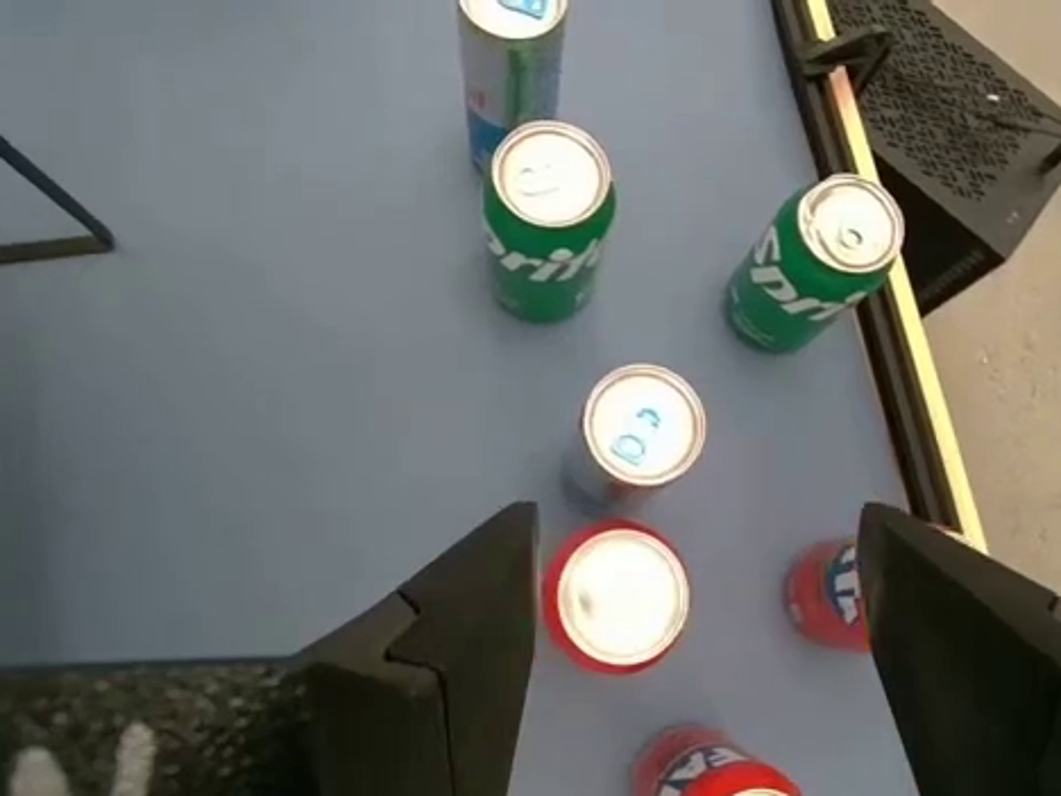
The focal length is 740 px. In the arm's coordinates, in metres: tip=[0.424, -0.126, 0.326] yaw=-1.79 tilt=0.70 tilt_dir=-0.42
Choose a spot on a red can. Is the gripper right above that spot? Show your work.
Red can: pixel (617, 595)
Going straight down, the gripper lands at: (581, 614)
Offset right in the picture ≈ 0.015 m
Offset up in the picture ≈ 0.007 m
Picture right, in the arm's axes = (cos(yaw), sin(yaw)) = (cos(-1.79), sin(-1.79)) = (-0.217, -0.976)
Picture up, in the arm's axes = (-sin(yaw), cos(yaw)) = (0.976, -0.217)
Move = offset right × picture right + offset up × picture up = 0.015 × (-0.217, -0.976) + 0.007 × (0.976, -0.217) = (0.004, -0.016) m
New position = tip + move = (0.424, -0.126) + (0.004, -0.016) = (0.428, -0.142) m
Length of the move = √(0.004² + (-0.016)²) = 0.016 m
Lined up (within 0.02 m)? 0.016 < 0.02, so yes
